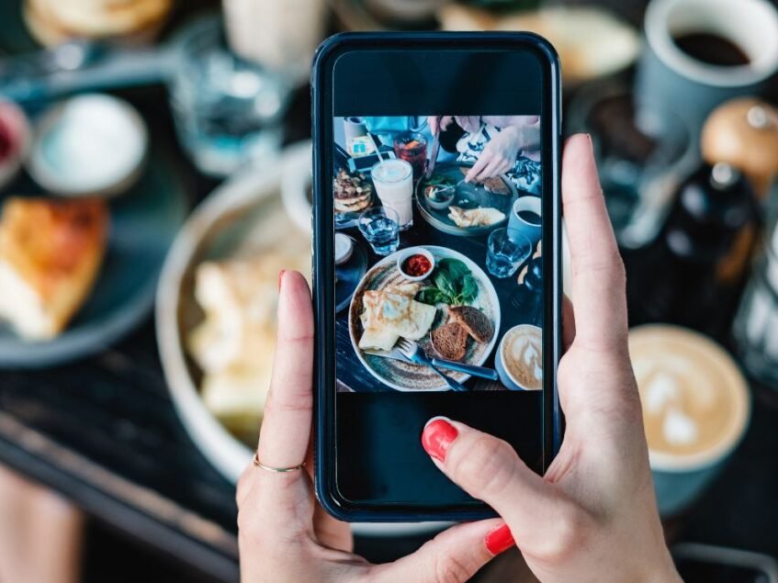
Q1. The cup of latte at (687, 409), length end to end?
Options: 10 inches | 3 inches | 4 inches | 7 inches
A1. 4 inches

Q2. What's the overall length of the white plate at (185, 315)?
Options: 2 inches | 3 inches | 5 inches | 9 inches
A2. 9 inches

Q3. Let's figure out how wide the glass of water at (223, 103) is.
A3. 3 inches.

Q4. Is the dark bottle at (698, 253) more than 1.2 inches in width?
Options: No | Yes
A4. Yes

Q5. Straight-line distance, the dark bottle at (698, 253) to the cup of latte at (687, 409)?
Options: 2 inches | 4 inches | 8 inches | 1 inch
A5. 4 inches

